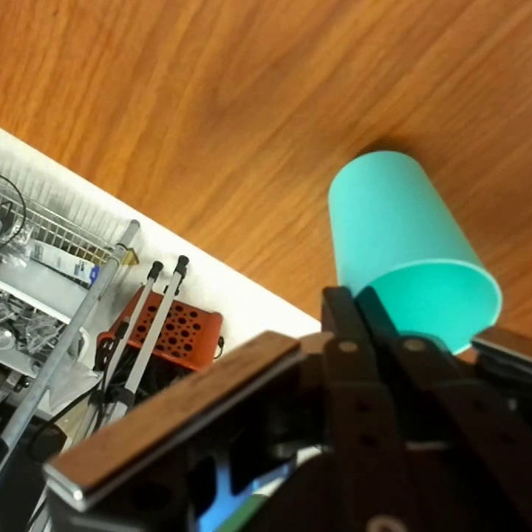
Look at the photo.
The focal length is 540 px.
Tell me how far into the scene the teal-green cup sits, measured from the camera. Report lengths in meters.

0.170 m.

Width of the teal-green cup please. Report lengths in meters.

0.040 m.

